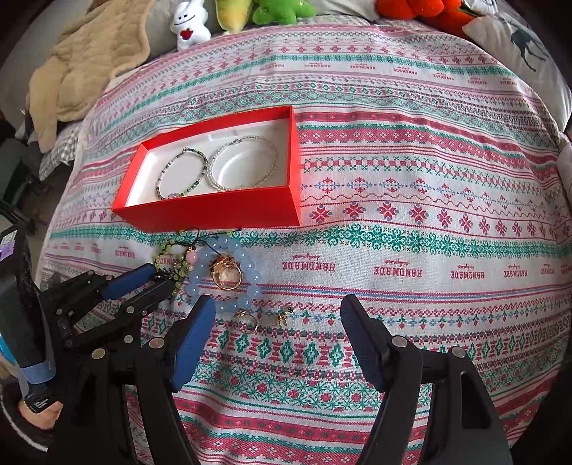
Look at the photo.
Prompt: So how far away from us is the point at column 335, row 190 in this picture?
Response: 7.6 inches.

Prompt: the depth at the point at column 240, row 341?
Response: 6.3 inches.

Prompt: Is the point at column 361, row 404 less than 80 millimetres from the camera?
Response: No.

